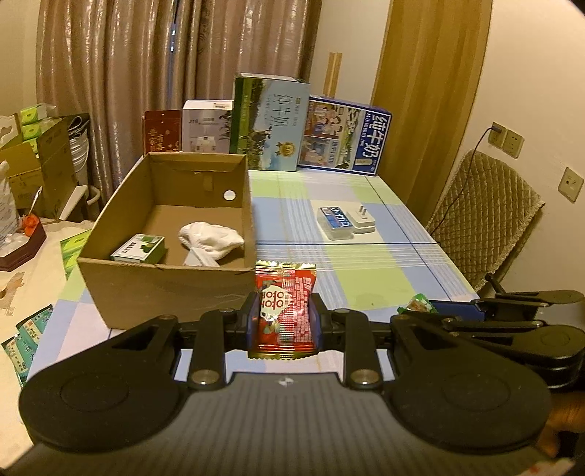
In camera coordinates, the quilted chair located at [486, 216] has a depth of 82.3 centimeters.
Out of the green-and-white carton located at [139, 248] and the cardboard box located at [161, 282], the one further from the camera is the green-and-white carton.
Measured from the camera, the farther of the white cloth located at [210, 236] and the red candy packet located at [283, 308] is the white cloth.
Looking through the camera, the white plug adapter located at [362, 220] is about 60.1 centimeters away.
From the viewpoint, the spot at [271, 131] is farther than the blue-labelled case located at [335, 222] by approximately 15.7 centimeters.
